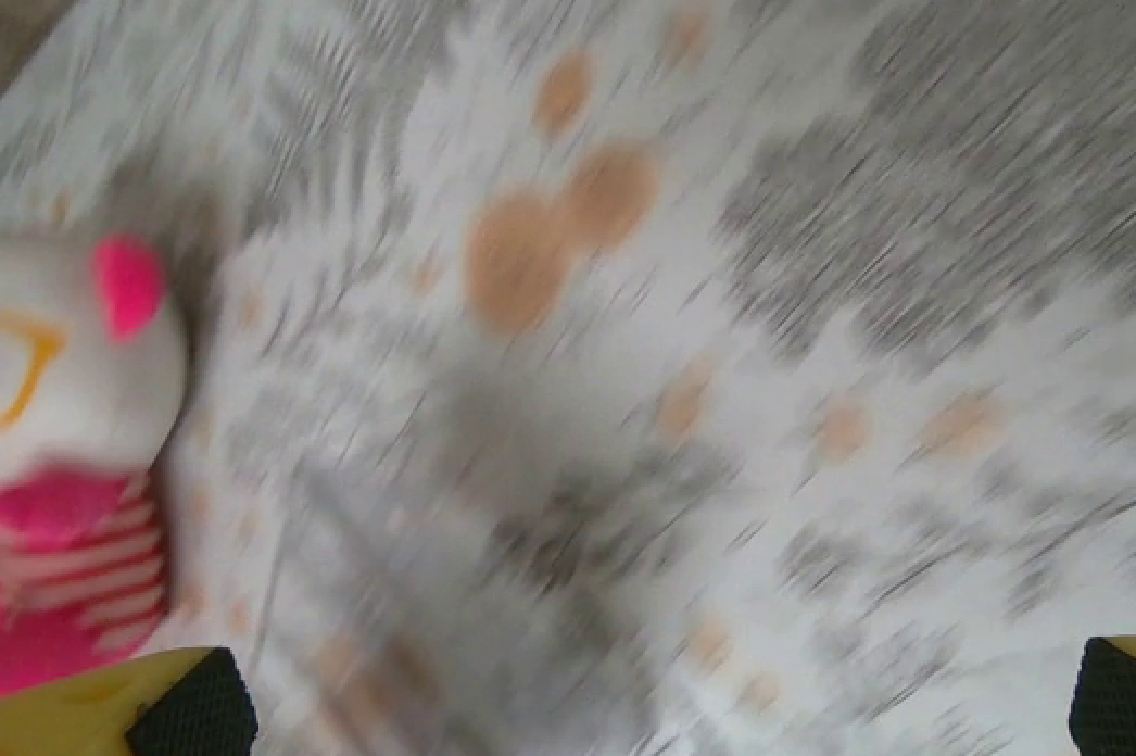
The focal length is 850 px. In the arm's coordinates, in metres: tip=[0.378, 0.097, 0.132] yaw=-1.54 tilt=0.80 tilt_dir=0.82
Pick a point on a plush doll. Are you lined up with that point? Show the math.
Plush doll: pixel (70, 353)
Going straight down, the gripper lands at: (972, 549)
Error right in the image ~ -0.309 m
Error up in the image ~ 0.062 m
Image right, in the arm's axes = (cos(yaw), sin(yaw)) = (cos(-1.54), sin(-1.54)) = (0.031, -1.000)
Image up, in the arm's axes = (-sin(yaw), cos(yaw)) = (1.000, 0.031)
Move = error right * image right + error up * image up = -0.309 * (0.031, -1.000) + 0.062 * (1.000, 0.031) = (0.052, 0.311) m
New position = tip + move = (0.378, 0.097) + (0.052, 0.311) = (0.430, 0.408) m
Distance to move = sqrt(0.052**2 + 0.311**2) = 0.315 m
Lined up (within 0.02 m)? 0.315 >= 0.02, so no
